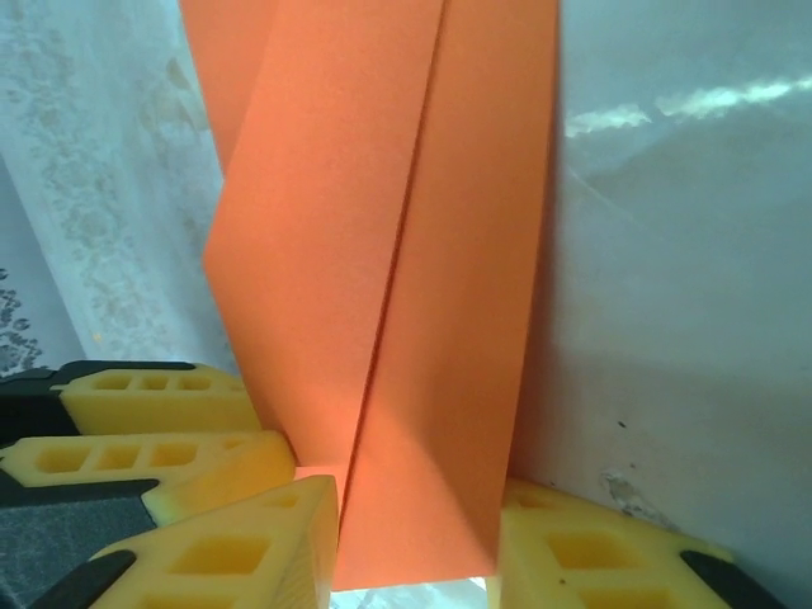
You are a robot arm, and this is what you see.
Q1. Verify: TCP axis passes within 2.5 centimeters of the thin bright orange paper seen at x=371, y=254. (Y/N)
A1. N

